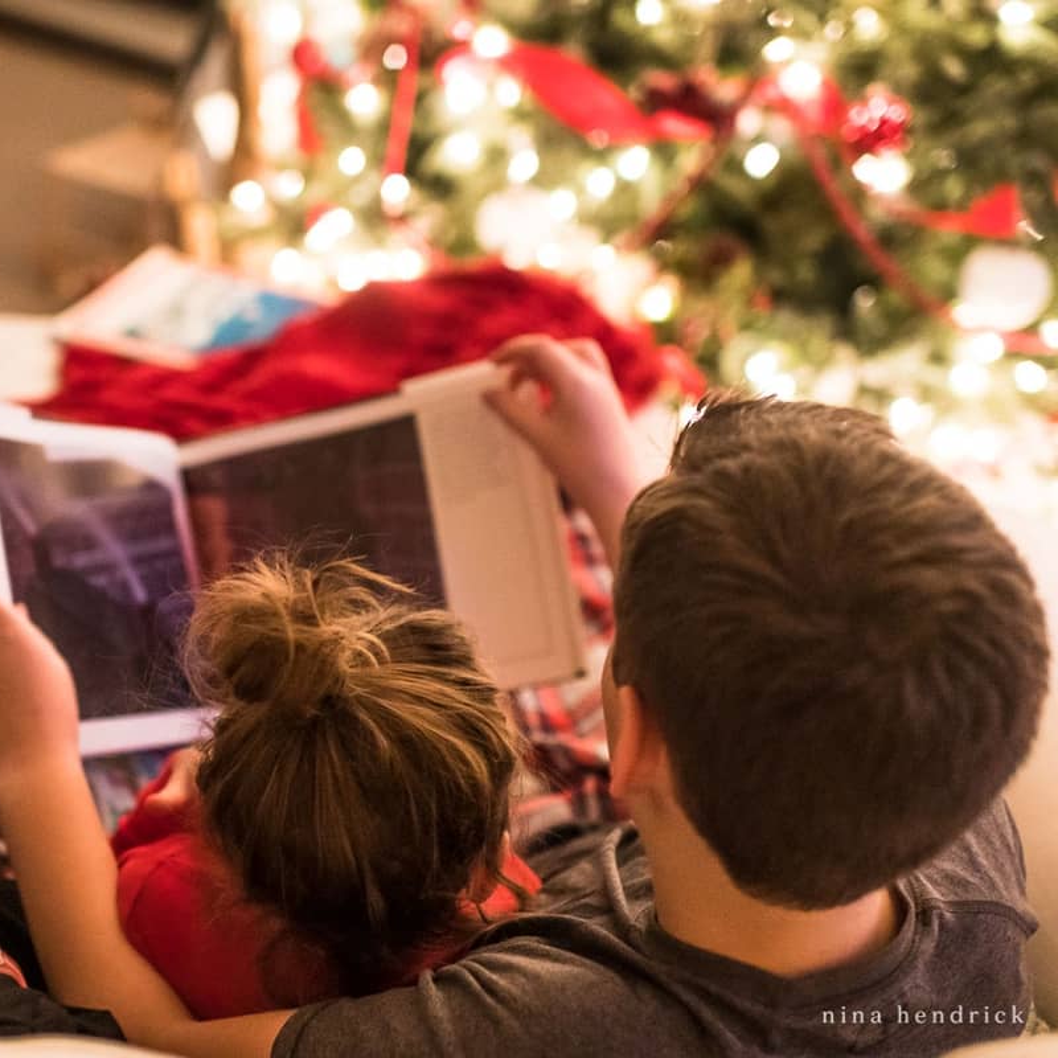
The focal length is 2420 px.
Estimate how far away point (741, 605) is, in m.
1.056
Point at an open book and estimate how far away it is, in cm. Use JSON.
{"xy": [246, 501], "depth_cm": 155.9}
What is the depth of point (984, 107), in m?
1.787
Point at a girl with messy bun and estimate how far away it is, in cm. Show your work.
Location: (323, 796)
Edges: (254, 1009), (390, 581)
Size in the image = sqrt((390 - 254)^2 + (1009 - 581)^2) = 449 px
Actual size ≈ 22.5 cm
Distance from the camera = focal length * actual size / size in the image = 2420 * 22.5 / 449 = 121.3 cm
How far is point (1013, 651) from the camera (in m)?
1.055
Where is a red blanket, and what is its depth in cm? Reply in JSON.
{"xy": [255, 394], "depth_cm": 182.2}
